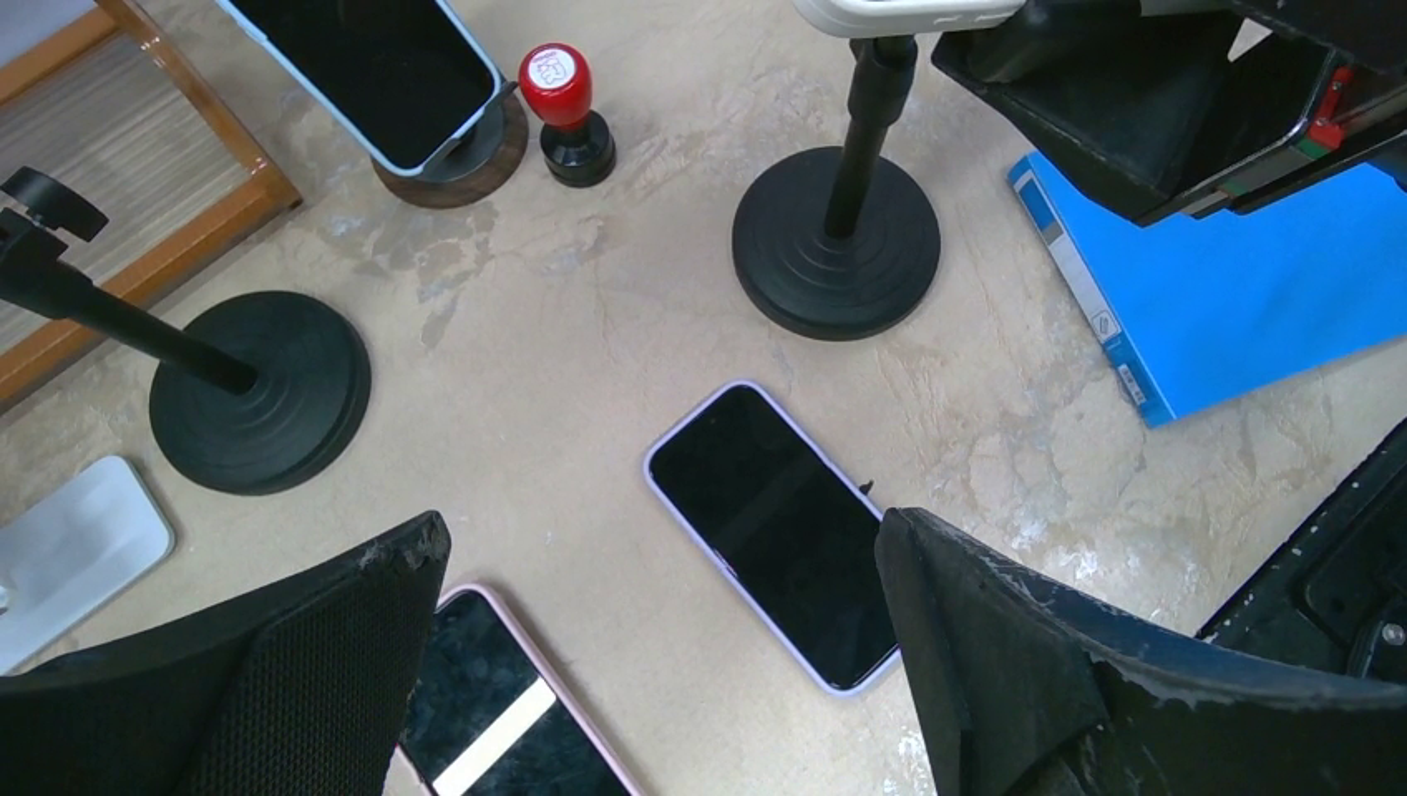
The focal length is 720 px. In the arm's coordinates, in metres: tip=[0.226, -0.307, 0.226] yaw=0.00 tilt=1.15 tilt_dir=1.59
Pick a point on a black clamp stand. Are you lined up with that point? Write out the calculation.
Black clamp stand: pixel (833, 256)
Spot straight below the gripper: (716, 593)
Error right in the picture: about 0.062 m
Error up in the picture: about 0.172 m
Picture right, in the arm's axes = (cos(yaw), sin(yaw)) = (cos(0.00), sin(0.00)) = (1.000, 0.000)
Picture up, in the arm's axes = (-sin(yaw), cos(yaw)) = (0.000, 1.000)
Move = error right * picture right + error up * picture up = 0.062 * (1.000, 0.000) + 0.172 * (0.000, 1.000) = (0.062, 0.172) m
Target = tip + move = (0.226, -0.307) + (0.062, 0.172) = (0.288, -0.135) m
Length of the move = sqrt(0.062^2 + 0.172^2) = 0.183 m
Lined up (within 0.02 m)? 0.183 >= 0.02, so no
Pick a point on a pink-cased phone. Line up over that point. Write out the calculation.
Pink-cased phone: pixel (472, 587)
Spot straight below the gripper: (716, 593)
Error right in the picture: about -0.117 m
Error up in the picture: about 0.002 m
Picture right, in the arm's axes = (cos(yaw), sin(yaw)) = (cos(0.00), sin(0.00)) = (1.000, 0.000)
Picture up, in the arm's axes = (-sin(yaw), cos(yaw)) = (0.000, 1.000)
Move = error right * picture right + error up * picture up = -0.117 * (1.000, 0.000) + 0.002 * (0.000, 1.000) = (-0.117, 0.002) m
Target = tip + move = (0.226, -0.307) + (-0.117, 0.002) = (0.109, -0.305) m
Length of the move = sqrt((-0.117)^2 + 0.002^2) = 0.117 m
Already lined up (within 0.02 m)? 0.117 >= 0.02, so no
